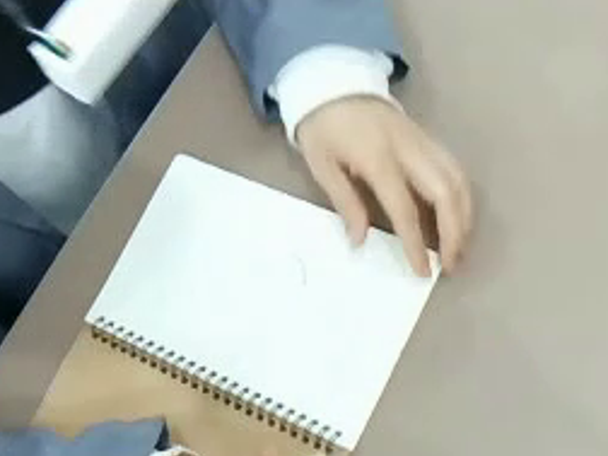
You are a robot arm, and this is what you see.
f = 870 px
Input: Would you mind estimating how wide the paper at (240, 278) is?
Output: Around 13.7 centimetres, I'd say.
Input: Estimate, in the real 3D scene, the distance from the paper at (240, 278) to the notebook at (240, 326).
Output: Best guess: 3.4 centimetres.
